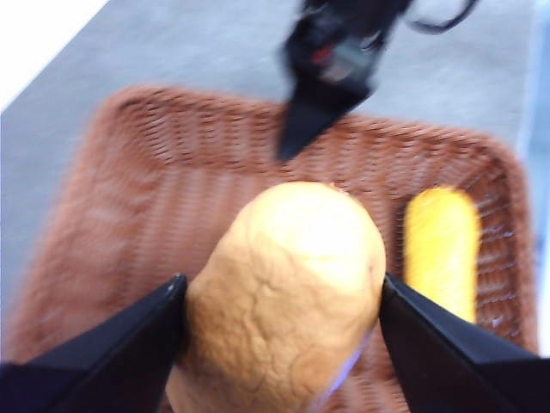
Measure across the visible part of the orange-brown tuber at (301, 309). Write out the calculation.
Actual span ≈ 6.0 cm
Opposite edges: (188, 284), (373, 325)
Span in pixels = √((373 − 188)² + (325 − 284)²) = 189 px
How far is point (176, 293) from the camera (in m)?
0.122
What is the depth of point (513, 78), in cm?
49.2
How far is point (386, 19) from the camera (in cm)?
26.8
